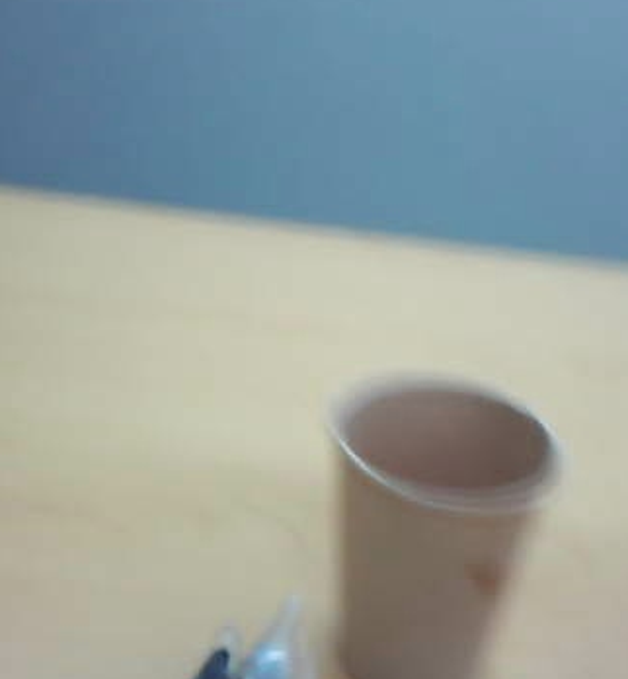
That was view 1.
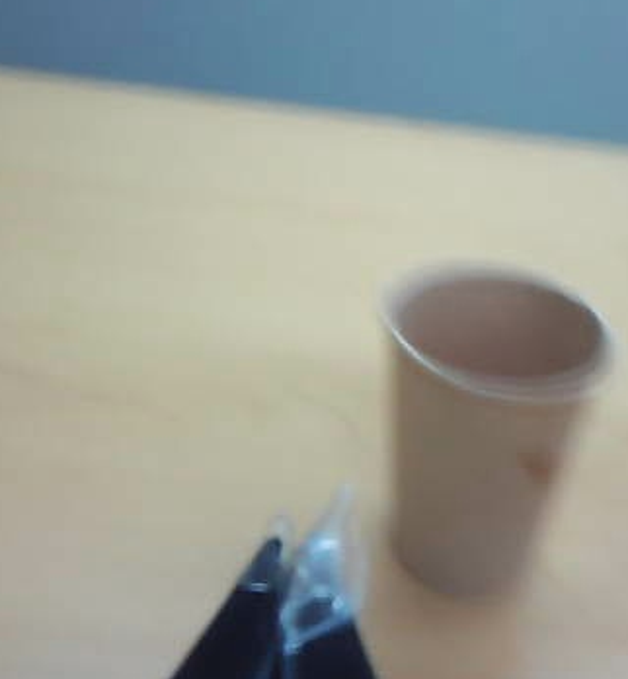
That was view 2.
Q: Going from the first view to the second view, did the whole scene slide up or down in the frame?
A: up
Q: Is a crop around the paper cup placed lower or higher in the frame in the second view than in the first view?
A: higher
